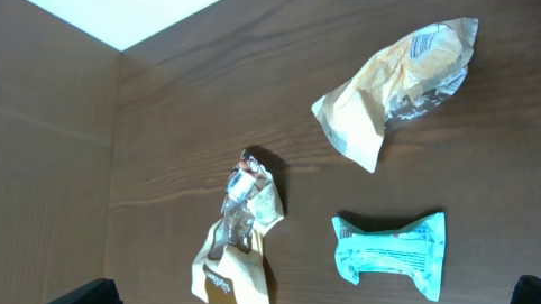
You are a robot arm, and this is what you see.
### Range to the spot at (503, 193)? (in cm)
35.2

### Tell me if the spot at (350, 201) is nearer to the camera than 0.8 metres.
yes

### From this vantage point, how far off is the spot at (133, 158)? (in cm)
70.3

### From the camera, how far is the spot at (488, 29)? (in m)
0.401

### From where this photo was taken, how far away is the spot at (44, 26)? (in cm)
69.3

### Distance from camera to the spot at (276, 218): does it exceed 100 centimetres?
no

